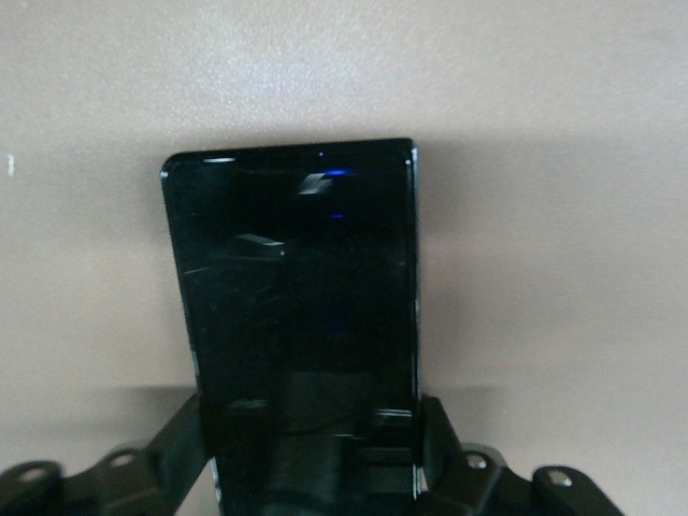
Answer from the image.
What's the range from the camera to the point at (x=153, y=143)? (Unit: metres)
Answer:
approx. 0.118 metres
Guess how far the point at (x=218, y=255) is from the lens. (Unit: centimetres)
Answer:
approx. 11.8 centimetres
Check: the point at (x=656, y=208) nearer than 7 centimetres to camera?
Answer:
no
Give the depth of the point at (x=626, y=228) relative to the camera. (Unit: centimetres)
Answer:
approx. 13.0 centimetres
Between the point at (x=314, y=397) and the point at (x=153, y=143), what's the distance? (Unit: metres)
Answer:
approx. 0.090 metres
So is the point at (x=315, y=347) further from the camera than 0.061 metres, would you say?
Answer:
yes
